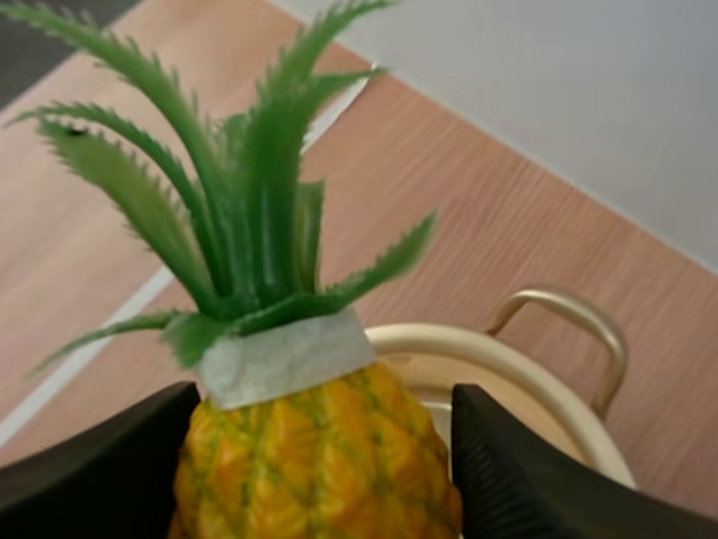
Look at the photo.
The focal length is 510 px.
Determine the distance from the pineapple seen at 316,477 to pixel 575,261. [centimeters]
roughly 24.6 cm
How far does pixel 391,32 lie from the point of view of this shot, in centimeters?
roughly 32.5 cm
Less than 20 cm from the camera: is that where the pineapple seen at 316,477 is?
yes
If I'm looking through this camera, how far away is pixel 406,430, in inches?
roughly 3.7 in
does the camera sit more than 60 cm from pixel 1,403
no
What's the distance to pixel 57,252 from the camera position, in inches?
roughly 14.0 in
